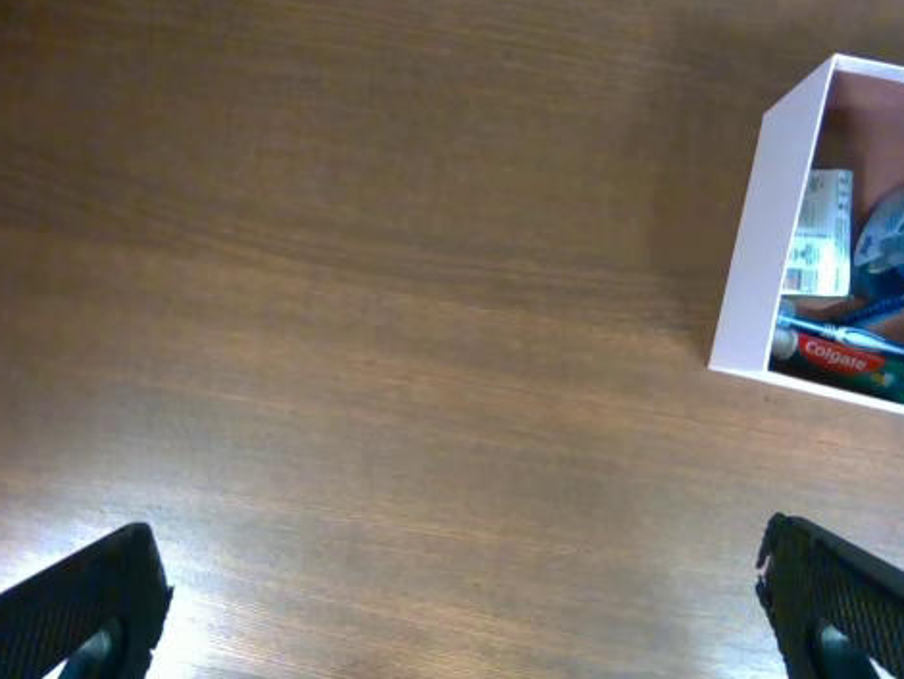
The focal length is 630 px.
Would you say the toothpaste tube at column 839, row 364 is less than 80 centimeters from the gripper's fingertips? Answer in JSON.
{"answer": true}
